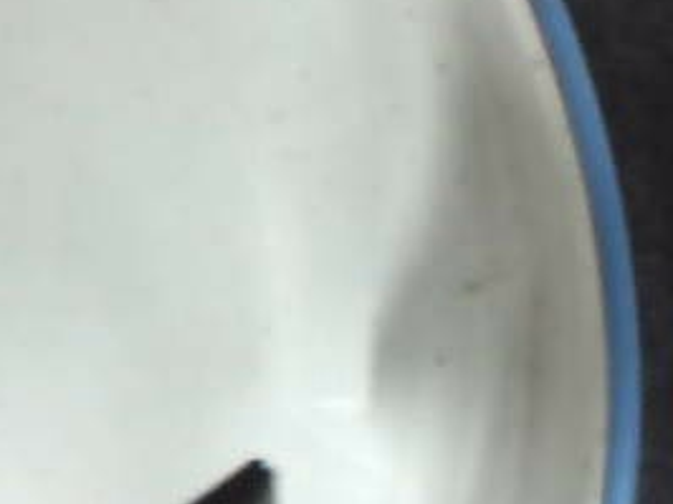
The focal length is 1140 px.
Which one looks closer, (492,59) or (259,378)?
(492,59)

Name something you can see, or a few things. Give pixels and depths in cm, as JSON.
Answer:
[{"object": "white plate", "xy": [44, 122], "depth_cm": 16.3}]

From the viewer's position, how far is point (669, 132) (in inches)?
5.14

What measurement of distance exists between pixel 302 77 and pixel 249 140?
1.1 centimetres

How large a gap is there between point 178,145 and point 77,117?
0.015m

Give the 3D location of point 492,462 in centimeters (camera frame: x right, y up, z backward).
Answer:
(1.8, -2.5, -13.5)

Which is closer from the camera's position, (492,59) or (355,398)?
(492,59)

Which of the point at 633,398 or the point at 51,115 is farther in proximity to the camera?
the point at 51,115

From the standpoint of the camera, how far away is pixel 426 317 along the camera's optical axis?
14.1 cm

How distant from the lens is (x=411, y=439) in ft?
0.482

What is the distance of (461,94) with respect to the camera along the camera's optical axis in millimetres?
129

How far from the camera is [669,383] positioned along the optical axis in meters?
0.134

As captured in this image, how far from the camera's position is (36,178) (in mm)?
165

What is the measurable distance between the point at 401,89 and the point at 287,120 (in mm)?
19

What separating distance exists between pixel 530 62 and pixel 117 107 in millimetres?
65

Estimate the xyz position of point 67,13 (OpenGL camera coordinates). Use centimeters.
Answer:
(-3.6, 3.2, -15.9)

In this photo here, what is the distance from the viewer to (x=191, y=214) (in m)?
0.156

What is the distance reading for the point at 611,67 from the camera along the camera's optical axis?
13.3 centimetres
